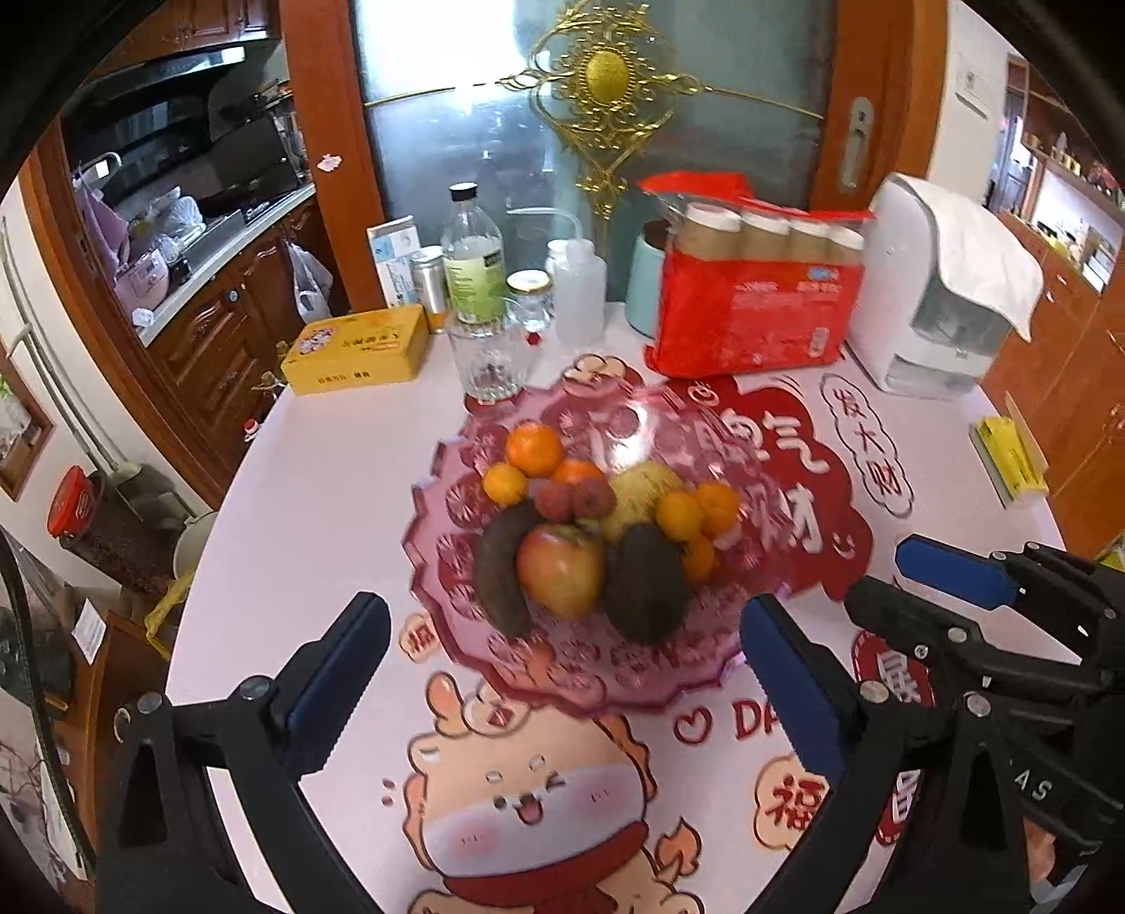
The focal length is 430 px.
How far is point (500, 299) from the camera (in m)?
0.492
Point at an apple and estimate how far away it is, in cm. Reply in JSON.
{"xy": [560, 560], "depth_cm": 27.6}
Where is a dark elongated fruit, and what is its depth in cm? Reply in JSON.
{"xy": [501, 601], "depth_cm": 27.2}
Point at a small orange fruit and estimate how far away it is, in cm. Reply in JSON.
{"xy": [716, 496], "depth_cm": 30.3}
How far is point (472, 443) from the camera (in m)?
0.347
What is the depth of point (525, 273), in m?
0.519
